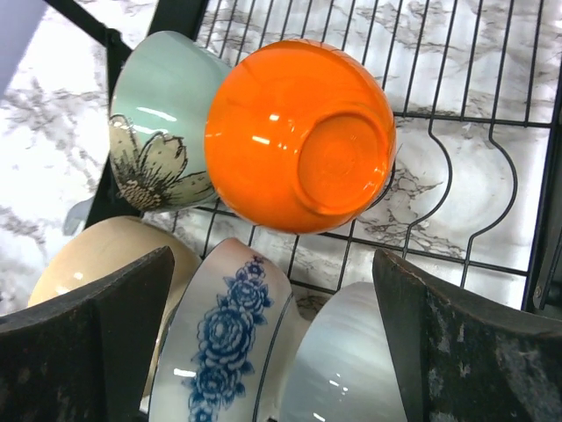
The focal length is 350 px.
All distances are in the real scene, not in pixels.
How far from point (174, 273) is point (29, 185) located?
0.30 metres

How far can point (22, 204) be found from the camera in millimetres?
382

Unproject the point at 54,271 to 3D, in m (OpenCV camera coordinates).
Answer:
(-0.121, 0.030, 0.179)

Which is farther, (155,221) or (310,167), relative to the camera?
(155,221)

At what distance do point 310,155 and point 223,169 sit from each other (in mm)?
51

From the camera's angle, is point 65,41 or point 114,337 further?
point 65,41

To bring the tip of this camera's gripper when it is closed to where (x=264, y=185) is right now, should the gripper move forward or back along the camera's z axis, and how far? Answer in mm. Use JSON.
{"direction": "forward", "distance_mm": 23}

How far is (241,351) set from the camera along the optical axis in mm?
151

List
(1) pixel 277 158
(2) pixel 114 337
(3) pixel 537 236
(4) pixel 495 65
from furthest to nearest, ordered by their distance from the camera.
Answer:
(4) pixel 495 65
(3) pixel 537 236
(1) pixel 277 158
(2) pixel 114 337

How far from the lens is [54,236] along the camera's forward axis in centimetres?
35.5

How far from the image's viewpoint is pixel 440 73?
0.830ft

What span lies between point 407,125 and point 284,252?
0.13m

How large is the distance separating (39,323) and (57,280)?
121mm

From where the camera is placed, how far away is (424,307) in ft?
0.31

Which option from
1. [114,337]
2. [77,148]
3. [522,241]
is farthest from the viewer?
[77,148]

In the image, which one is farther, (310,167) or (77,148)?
(77,148)

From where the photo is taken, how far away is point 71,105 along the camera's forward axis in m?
0.38

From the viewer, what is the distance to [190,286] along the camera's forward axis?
0.16 meters

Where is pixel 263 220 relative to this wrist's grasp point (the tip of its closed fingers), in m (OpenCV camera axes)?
(-0.005, -0.016, 0.044)

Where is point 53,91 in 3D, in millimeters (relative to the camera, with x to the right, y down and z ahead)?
(-271, -143, 400)

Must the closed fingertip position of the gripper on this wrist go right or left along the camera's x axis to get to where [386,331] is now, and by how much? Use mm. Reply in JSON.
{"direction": "right", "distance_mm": 45}

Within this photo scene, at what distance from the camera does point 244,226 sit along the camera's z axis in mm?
283

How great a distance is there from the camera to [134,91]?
0.596 ft

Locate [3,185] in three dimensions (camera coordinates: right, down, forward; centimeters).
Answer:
(-33.0, -3.2, 39.9)

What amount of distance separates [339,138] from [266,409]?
131 millimetres

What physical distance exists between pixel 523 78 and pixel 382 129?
0.14 meters

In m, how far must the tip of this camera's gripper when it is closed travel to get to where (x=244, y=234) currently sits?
0.14
